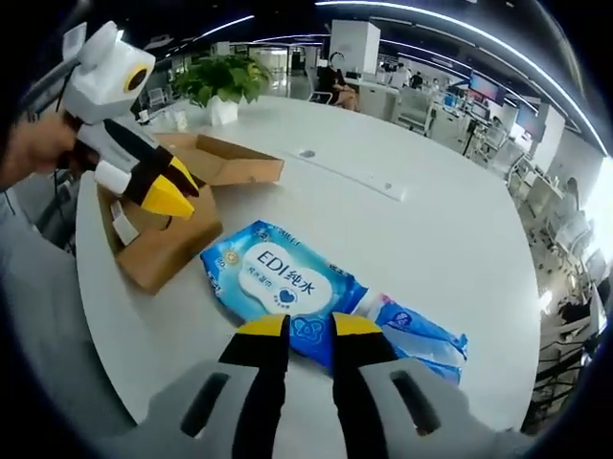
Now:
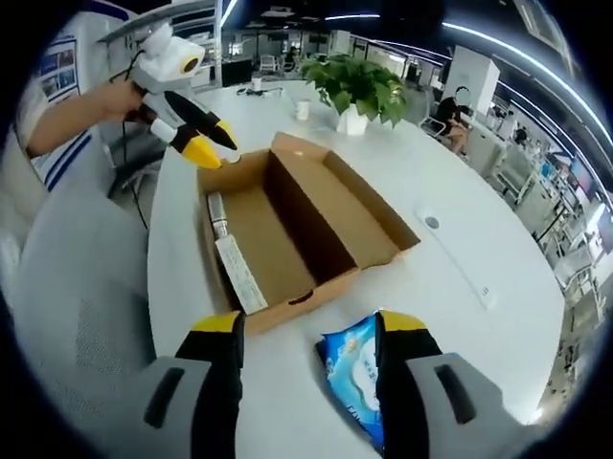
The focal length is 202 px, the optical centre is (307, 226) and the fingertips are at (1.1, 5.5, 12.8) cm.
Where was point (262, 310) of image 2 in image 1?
[136, 238]
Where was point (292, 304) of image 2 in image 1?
[161, 230]
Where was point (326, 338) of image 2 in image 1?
[201, 256]
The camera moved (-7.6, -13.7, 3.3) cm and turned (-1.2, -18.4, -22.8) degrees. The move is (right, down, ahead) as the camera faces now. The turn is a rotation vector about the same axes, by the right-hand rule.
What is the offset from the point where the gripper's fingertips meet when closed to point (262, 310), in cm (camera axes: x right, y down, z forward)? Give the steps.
Match in image 1: (136, 238)
Lens distortion: too large to triangulate
Depth ~ 18.2 cm
Right of the camera ~ -4.3 cm
Down from the camera ~ 8.2 cm
From the fingertips = (right, down, depth) - fingertips = (-4.3, 8.2, 18.2) - (1.1, 5.5, 12.8) = (-5.4, 2.7, 5.4) cm
Between the fingers? no
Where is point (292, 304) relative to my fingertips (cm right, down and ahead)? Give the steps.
Match in image 1: (161, 230)
Lens distortion: too large to triangulate
Depth ~ 20.3 cm
Right of the camera ~ -1.5 cm
Down from the camera ~ 8.3 cm
From the fingertips = (right, down, depth) - fingertips = (-1.5, 8.3, 20.3) - (1.1, 5.5, 12.8) = (-2.6, 2.8, 7.5) cm
Between the fingers? no
